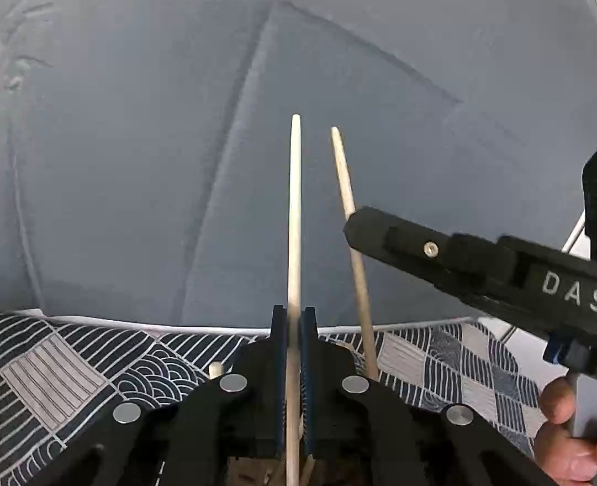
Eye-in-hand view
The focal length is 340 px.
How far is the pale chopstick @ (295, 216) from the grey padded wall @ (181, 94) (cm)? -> 12.8 cm.
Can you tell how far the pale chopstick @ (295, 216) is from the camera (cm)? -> 14.3 cm.
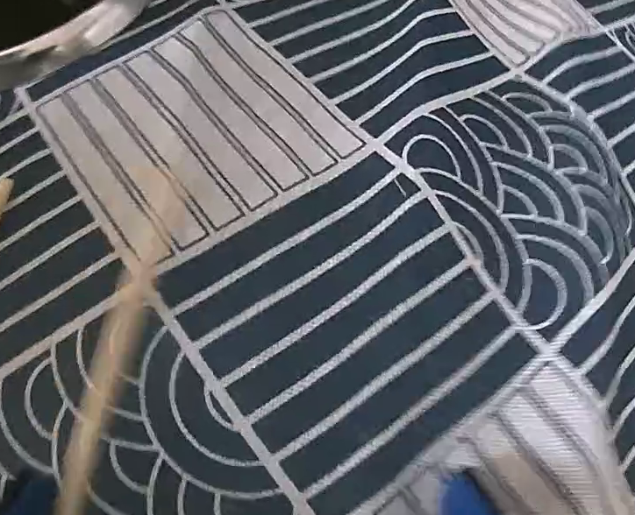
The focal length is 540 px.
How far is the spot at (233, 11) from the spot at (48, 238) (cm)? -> 10.2 cm.
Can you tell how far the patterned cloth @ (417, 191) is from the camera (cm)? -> 14.9 cm.
